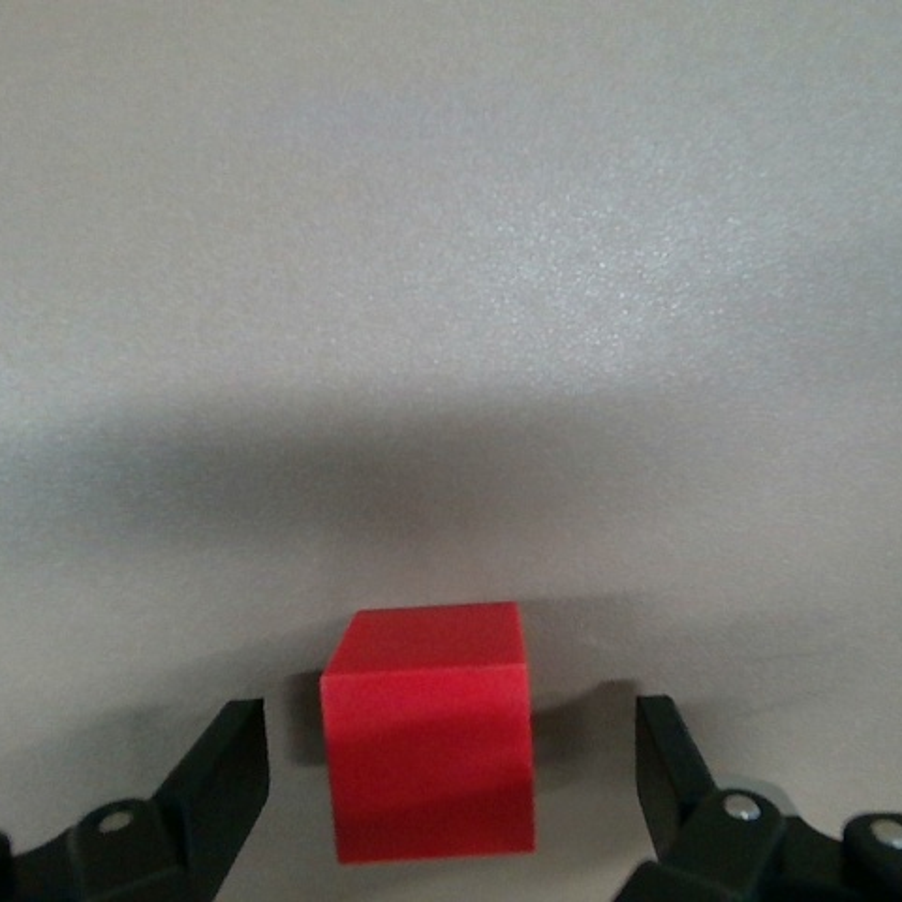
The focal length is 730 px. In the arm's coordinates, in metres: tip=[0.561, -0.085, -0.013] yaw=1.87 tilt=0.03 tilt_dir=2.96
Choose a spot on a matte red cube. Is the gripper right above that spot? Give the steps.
Matte red cube: at (431, 731)
Where the gripper would land: (450, 718)
Offset right in the picture ≈ -0.001 m
Offset up in the picture ≈ 0.016 m
Picture right, in the arm's axes = (cos(yaw), sin(yaw)) = (cos(1.87), sin(1.87)) = (-0.295, 0.956)
Picture up, in the arm's axes = (-sin(yaw), cos(yaw)) = (-0.956, -0.295)
Move = offset right · picture right + offset up · picture up = -0.001 · (-0.295, 0.956) + 0.016 · (-0.956, -0.295) = (-0.015, -0.006) m
New position = tip + move = (0.561, -0.085) + (-0.015, -0.006) = (0.546, -0.091) m
Distance to move = √((-0.015)² + (-0.006)²) = 0.016 m
Lined up (within 0.02 m)? 0.016 < 0.02, so yes
